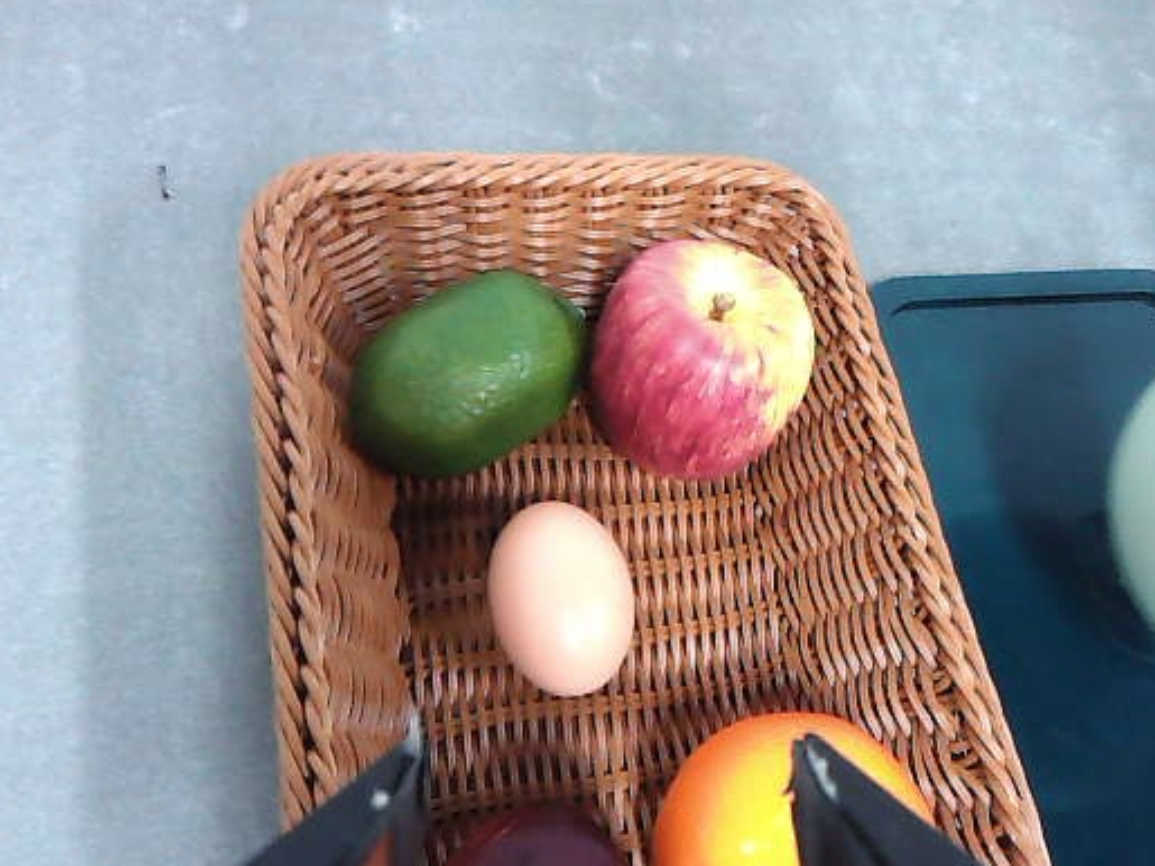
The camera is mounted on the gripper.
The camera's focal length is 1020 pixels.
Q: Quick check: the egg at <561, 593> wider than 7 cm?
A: no
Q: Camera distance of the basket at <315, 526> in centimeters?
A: 28.0 cm
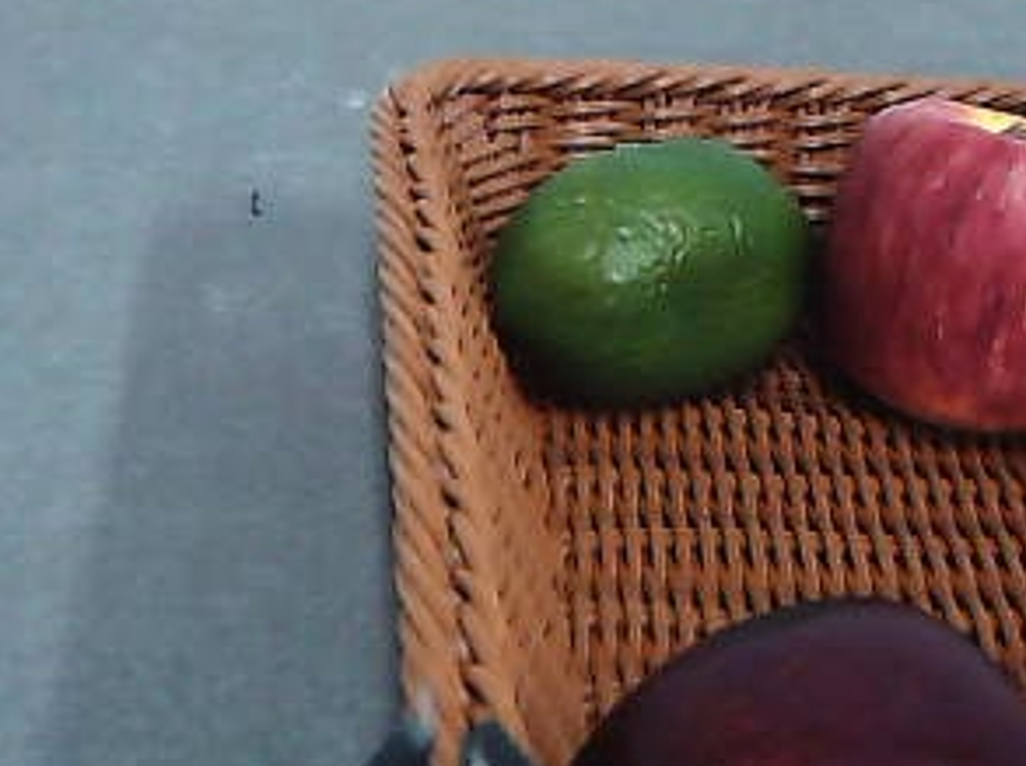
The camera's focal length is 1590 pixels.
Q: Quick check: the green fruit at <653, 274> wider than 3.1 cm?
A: yes
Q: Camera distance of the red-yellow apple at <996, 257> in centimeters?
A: 32.8 cm
